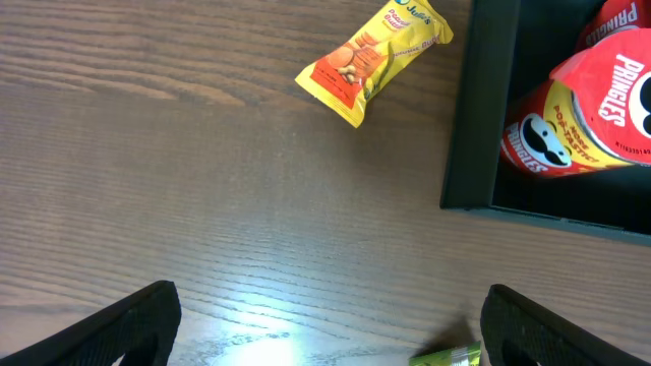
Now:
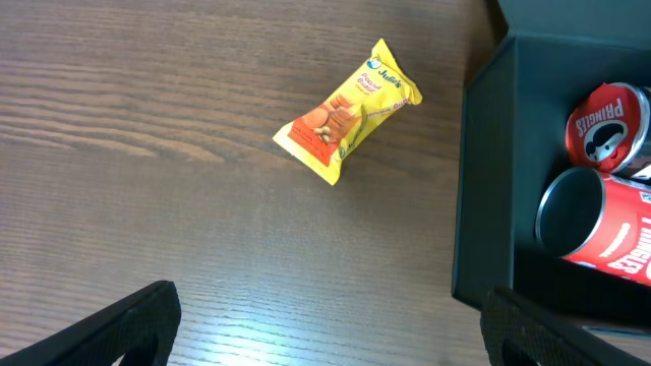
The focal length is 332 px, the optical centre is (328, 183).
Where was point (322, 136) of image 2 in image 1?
[347, 76]
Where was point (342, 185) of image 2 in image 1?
[365, 129]
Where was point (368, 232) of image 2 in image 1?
[392, 177]
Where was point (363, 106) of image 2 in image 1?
[390, 44]
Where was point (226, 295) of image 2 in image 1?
[249, 237]
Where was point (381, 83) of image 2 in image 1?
[410, 20]
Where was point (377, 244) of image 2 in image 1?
[401, 189]
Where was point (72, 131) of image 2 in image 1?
[91, 74]
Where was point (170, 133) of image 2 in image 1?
[189, 76]
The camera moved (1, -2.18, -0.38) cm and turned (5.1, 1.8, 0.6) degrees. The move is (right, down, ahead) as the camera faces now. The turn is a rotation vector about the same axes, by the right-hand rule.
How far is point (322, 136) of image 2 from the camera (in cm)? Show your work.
Match in image 1: (347, 76)
Lens distortion: small
With the camera's turn undone = (347, 76) rotated by (-5.1, -1.8, -0.6) degrees = (335, 108)
Shift in y = 108 - 136 = -28 px
Pixels from centre = 108 - 183 = -75 px
Depth = (focal length × move down - pixels from centre × move ahead) / shift = (332 × (-2.18) - (-75) × (-0.38)) / (-28) = (-723.76 - 28.5) / (-28) = -752.26 / (-28) = 26.9 cm
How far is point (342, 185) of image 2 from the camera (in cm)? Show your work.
Match in image 1: (365, 129)
Lens distortion: small
With the camera's turn undone = (365, 129) rotated by (-5.1, -1.8, -0.6) degrees = (354, 159)
Shift in y = 159 - 185 = -26 px
Pixels from centre = 159 - 183 = -24 px
Depth = (focal length × move down - pixels from centre × move ahead) / shift = (332 × (-2.18) - (-24) × (-0.38)) / (-26) = (-723.76 - 9.12) / (-26) = -732.88 / (-26) = 28.2 cm
